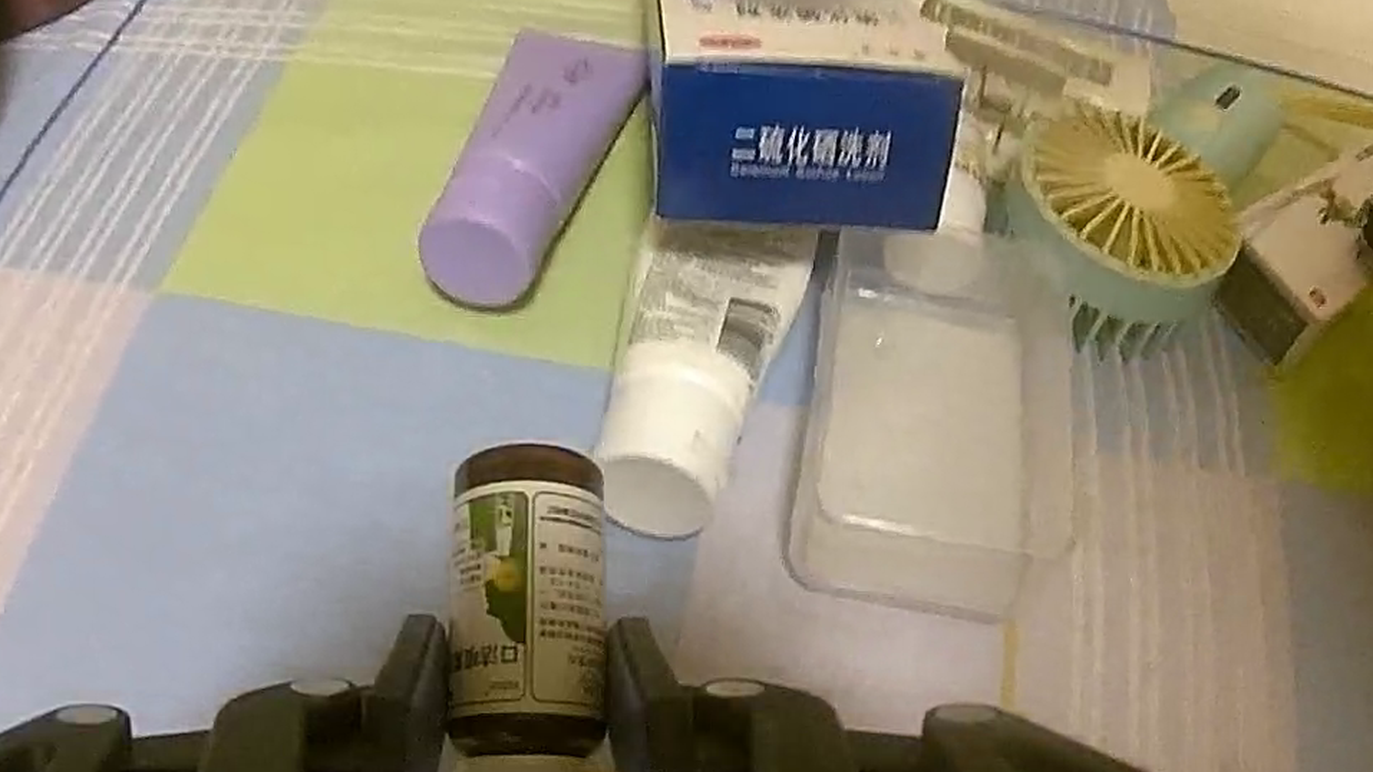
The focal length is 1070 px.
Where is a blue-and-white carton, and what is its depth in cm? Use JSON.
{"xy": [809, 108], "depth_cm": 21.0}
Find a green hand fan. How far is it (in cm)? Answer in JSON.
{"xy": [1132, 226], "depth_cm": 22.6}
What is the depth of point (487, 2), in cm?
33.6
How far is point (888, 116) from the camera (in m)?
0.209
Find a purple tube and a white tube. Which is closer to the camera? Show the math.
Purple tube: pixel (522, 168), depth: about 25.4 cm
White tube: pixel (695, 362), depth: about 22.1 cm
Compare the depths: 22.1 < 25.4
Answer: white tube
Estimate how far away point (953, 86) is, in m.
0.204
